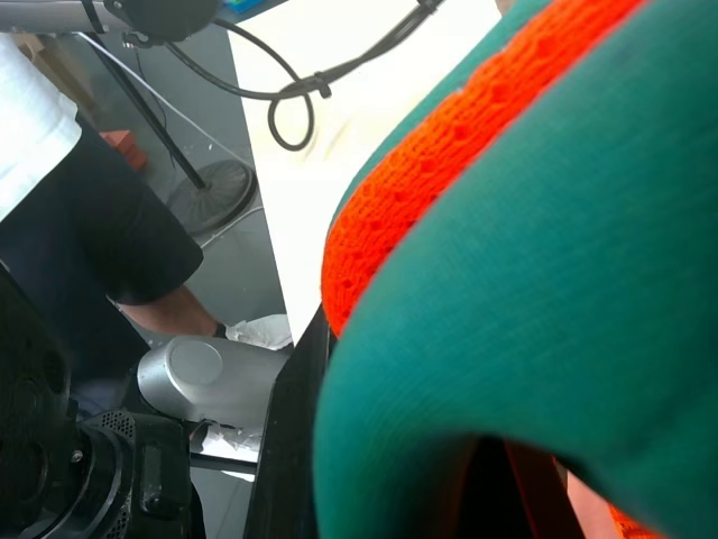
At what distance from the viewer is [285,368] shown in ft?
0.229

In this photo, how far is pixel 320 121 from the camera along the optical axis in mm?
447

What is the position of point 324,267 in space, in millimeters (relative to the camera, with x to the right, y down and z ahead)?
(-4, 0, 64)

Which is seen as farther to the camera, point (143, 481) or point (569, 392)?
point (143, 481)

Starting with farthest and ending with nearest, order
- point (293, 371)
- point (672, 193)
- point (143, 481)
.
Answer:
point (143, 481) → point (293, 371) → point (672, 193)

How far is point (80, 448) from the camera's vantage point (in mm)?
276

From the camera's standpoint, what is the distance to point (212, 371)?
0.401 meters

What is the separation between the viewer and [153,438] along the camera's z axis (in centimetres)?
33.4

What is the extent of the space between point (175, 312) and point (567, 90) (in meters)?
0.846

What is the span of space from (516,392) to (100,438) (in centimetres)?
32.7

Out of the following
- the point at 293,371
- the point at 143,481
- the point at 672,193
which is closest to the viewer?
the point at 672,193

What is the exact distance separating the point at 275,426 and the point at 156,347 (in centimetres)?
39.3

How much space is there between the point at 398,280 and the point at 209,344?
38.7cm

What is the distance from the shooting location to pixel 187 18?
0.937 feet

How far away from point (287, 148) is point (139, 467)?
30.3cm

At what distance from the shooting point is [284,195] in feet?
1.339

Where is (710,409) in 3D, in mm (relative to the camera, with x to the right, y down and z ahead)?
(44, 17, 53)

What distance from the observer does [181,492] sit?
32.4 centimetres

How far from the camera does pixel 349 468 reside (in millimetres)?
54

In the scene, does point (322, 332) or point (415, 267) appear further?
point (322, 332)

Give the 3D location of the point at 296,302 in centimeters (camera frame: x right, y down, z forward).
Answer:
(-4.1, 2.4, 32.2)

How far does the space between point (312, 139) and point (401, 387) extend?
41.4 centimetres

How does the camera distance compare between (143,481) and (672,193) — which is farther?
(143,481)
